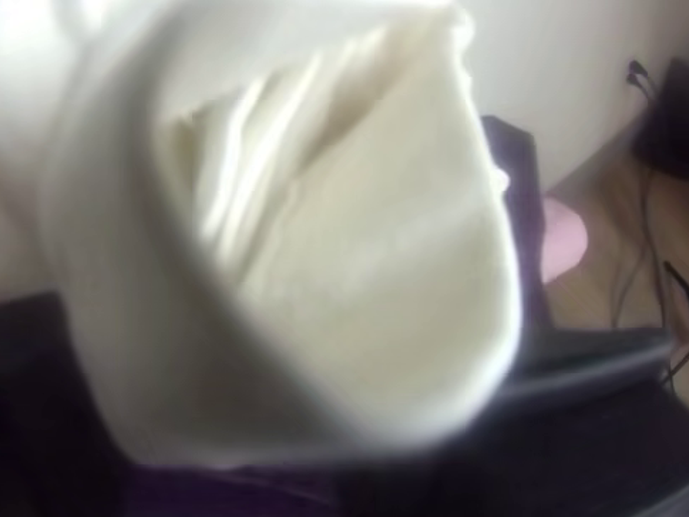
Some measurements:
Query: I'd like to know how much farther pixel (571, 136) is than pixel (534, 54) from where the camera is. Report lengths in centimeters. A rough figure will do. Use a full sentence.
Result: Along the optical axis, pixel (571, 136) lies beyond pixel (534, 54) by 27 cm.
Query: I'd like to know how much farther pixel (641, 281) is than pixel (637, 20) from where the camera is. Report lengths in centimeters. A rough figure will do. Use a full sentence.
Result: Along the optical axis, pixel (641, 281) lies beyond pixel (637, 20) by 35 cm.
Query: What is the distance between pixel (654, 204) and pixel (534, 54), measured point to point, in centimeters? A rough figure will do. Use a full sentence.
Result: The real-world distance between pixel (654, 204) and pixel (534, 54) is approximately 80 cm.
